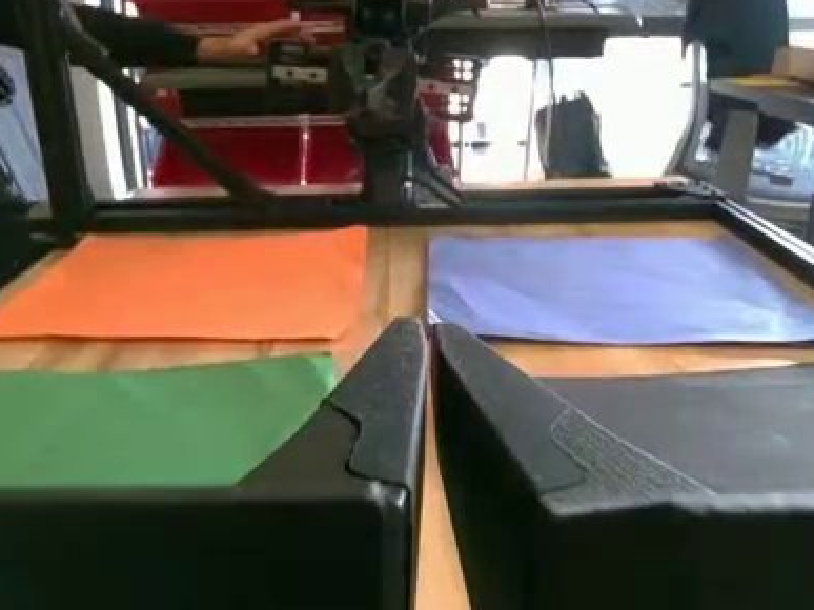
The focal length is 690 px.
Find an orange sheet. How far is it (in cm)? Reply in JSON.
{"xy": [251, 287], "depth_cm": 59.8}
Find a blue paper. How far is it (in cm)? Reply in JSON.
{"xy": [592, 291], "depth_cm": 57.2}
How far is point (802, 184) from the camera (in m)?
1.91
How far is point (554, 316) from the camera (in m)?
0.53
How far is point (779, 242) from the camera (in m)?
0.63
